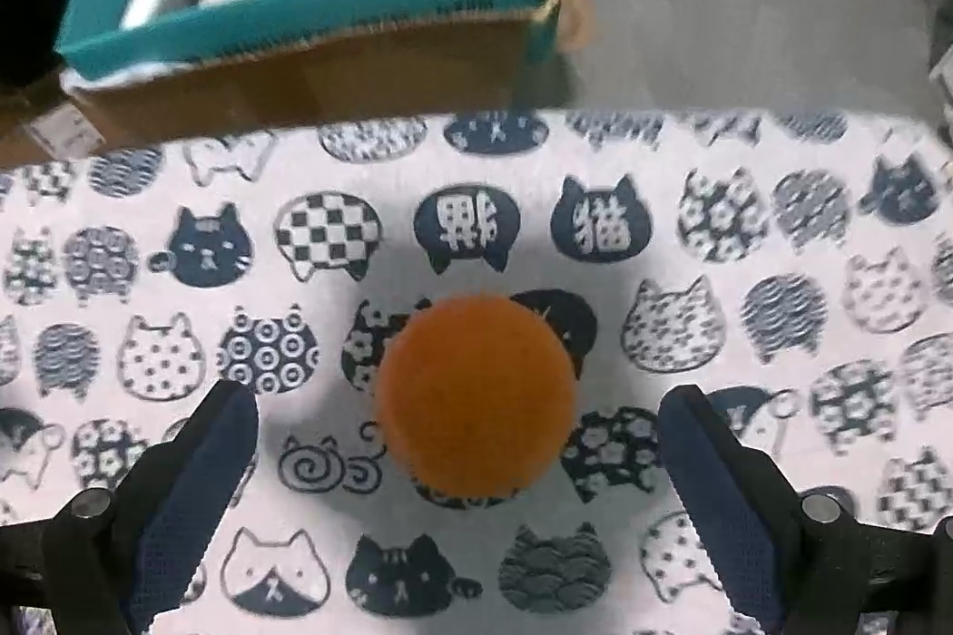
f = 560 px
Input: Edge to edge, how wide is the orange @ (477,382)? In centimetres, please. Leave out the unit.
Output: 5.9
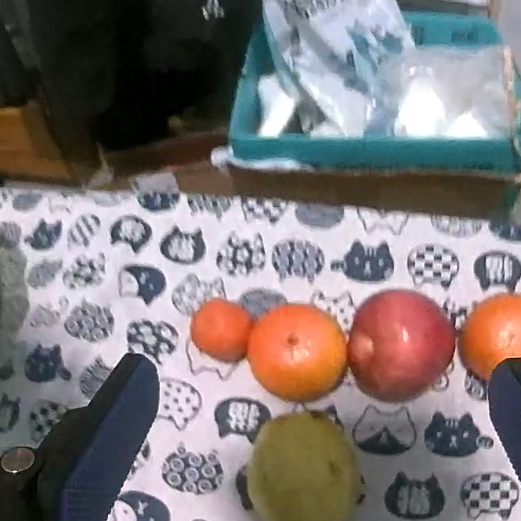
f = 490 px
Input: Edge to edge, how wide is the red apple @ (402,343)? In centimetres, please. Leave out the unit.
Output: 6.9
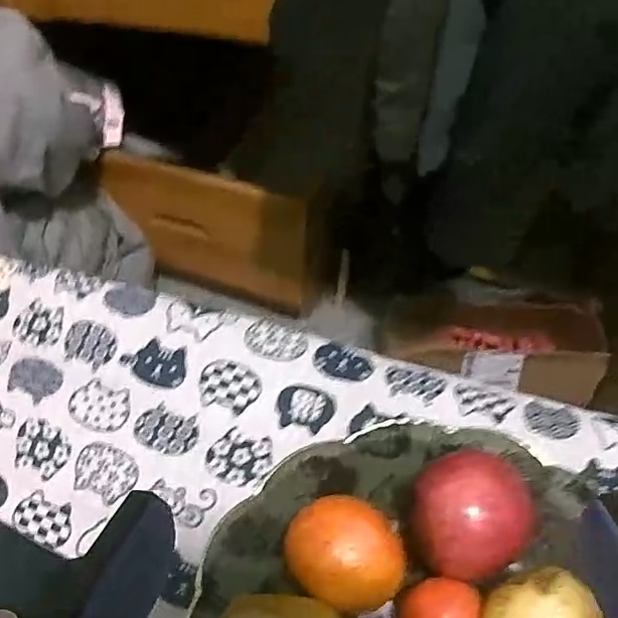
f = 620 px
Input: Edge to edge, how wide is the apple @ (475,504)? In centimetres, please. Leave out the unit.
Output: 6.5
